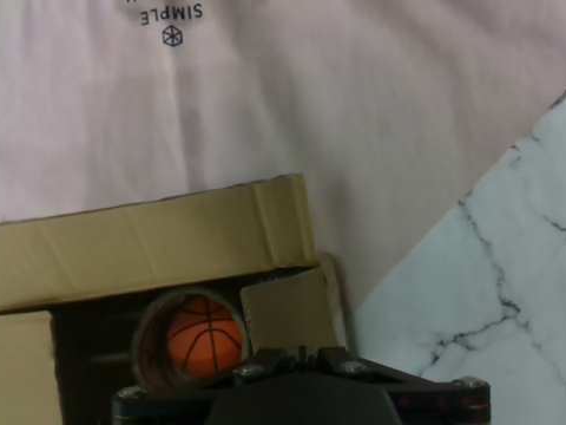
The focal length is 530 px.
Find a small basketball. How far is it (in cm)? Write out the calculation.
Location: (204, 338)
Edge pixels: (168, 347), (236, 323)
Apparent span = √((236 − 168)² + (347 − 323)²) = 72 px
Actual span ≈ 5.4 cm
Depth = focal length × actual span ÷ apparent span = 530 × 5.4 ÷ 72 = 39.8 cm
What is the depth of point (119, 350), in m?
0.422
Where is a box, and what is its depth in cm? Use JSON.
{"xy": [50, 276], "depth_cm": 28.3}
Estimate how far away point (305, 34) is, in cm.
44.0
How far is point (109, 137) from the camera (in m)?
0.443
